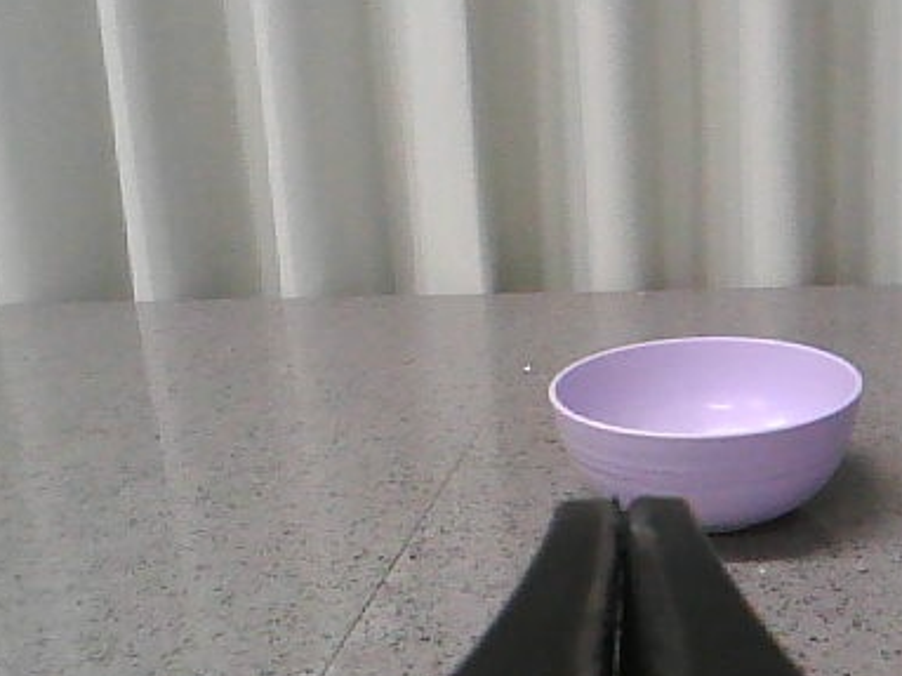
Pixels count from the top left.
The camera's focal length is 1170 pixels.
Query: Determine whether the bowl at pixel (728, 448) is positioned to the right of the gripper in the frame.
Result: Yes
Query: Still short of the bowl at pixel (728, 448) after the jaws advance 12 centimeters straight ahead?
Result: Yes
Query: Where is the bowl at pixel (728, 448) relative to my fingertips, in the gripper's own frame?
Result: Right by 4.1 centimeters, down by 14.0 centimeters, forward by 28.3 centimeters
